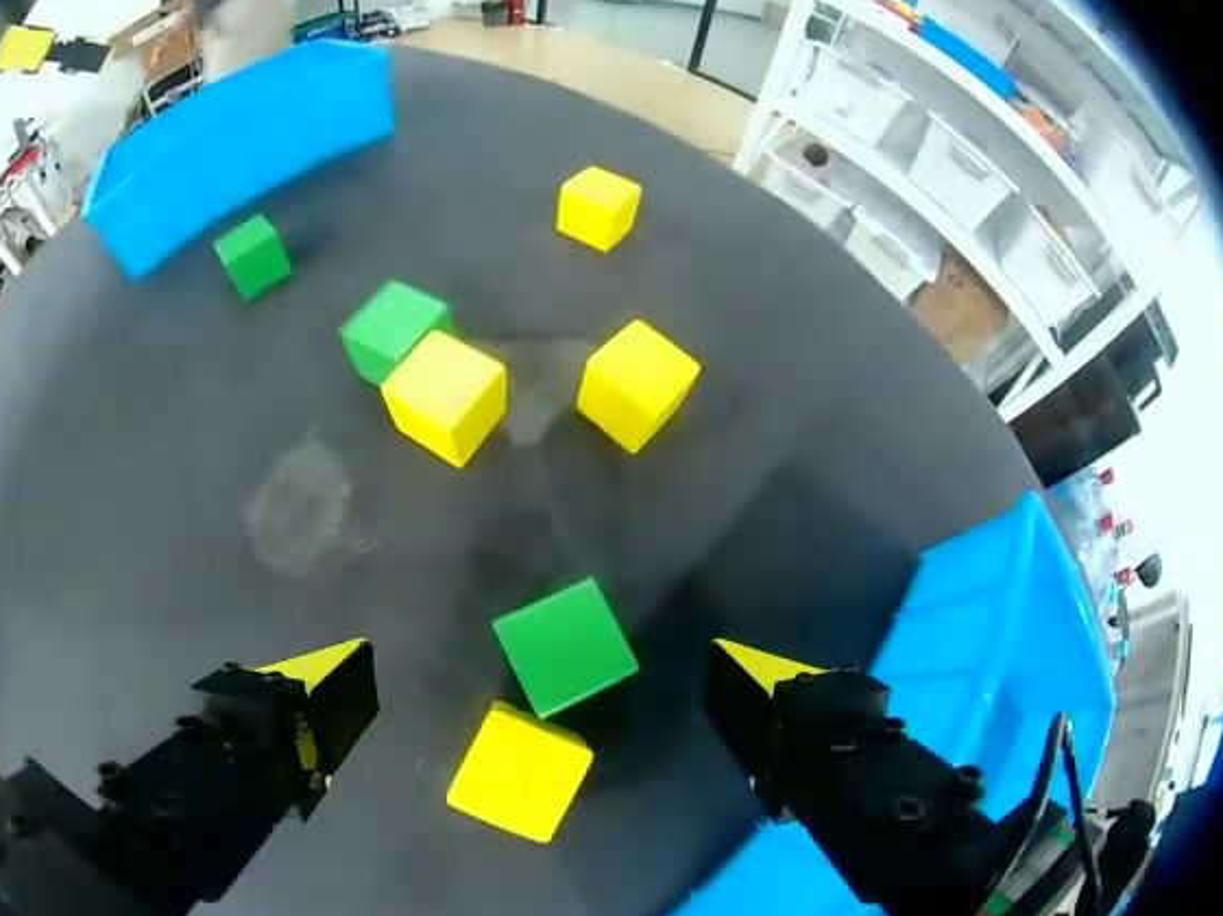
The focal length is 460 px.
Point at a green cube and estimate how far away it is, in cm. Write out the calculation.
Position in the image: (567, 648)
Opposite edges: (515, 672), (615, 622)
Apparent size = √((615 − 515)² + (672 − 622)²) = 112 px
Real size ≈ 2.9 cm
Distance = focal length × real size ÷ apparent size = 460 × 2.9 ÷ 112 = 11.9 cm
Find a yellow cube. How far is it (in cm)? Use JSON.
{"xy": [517, 770], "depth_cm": 9.9}
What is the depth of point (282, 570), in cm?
14.2
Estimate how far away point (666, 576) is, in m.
0.152
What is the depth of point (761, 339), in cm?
19.5
